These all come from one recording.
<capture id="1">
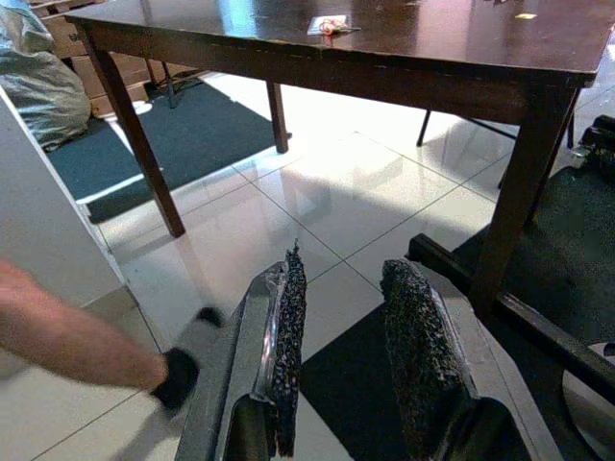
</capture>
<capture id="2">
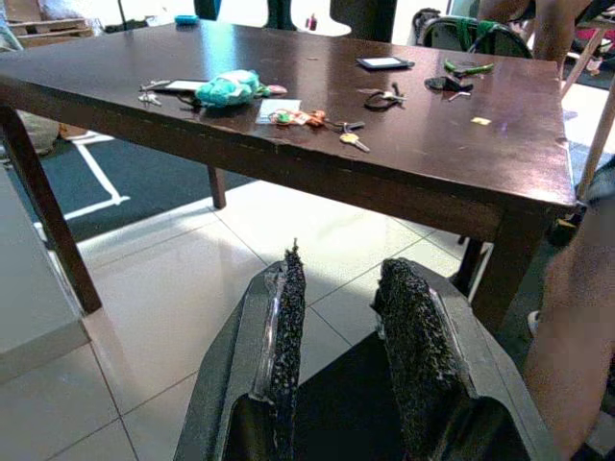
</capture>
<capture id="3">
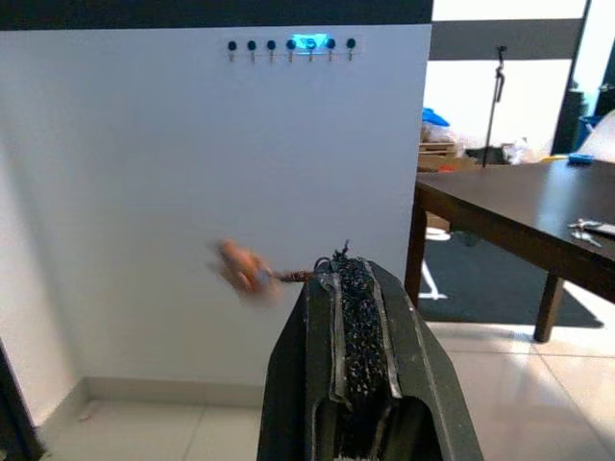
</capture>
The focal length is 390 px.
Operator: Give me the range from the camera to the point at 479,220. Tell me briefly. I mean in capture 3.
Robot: Around 78.2 cm.
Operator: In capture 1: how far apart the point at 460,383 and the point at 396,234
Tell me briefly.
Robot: That's roughly 109.0 cm.
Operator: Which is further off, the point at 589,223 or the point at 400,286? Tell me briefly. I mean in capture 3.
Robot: It would be the point at 589,223.
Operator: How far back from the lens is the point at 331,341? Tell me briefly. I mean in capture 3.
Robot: Depth: 7.3 cm.
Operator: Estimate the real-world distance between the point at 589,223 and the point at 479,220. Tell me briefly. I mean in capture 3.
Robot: roughly 18.2 cm
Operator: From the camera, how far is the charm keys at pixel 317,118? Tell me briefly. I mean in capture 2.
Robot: The camera is 49.0 cm from the charm keys at pixel 317,118.
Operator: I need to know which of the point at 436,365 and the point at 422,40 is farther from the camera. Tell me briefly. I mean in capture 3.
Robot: I'd go with the point at 422,40.
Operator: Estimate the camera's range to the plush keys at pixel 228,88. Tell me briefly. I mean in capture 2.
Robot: I'd estimate 51.7 cm.
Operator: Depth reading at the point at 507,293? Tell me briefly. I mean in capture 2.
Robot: 43.0 cm, roughly.
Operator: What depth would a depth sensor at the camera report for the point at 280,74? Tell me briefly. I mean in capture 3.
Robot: The camera is 78.6 cm from the point at 280,74.
